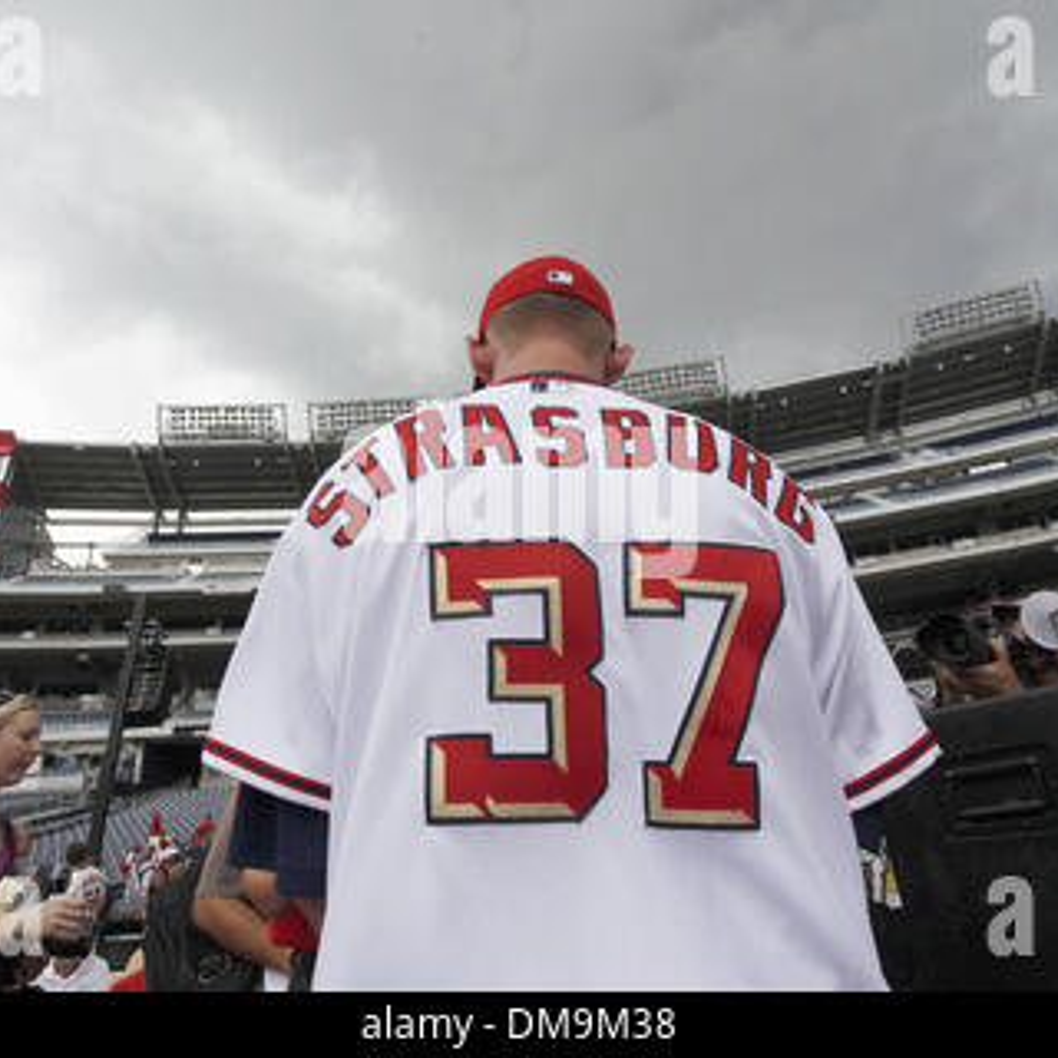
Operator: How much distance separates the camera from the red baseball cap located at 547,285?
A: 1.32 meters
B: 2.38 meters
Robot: A
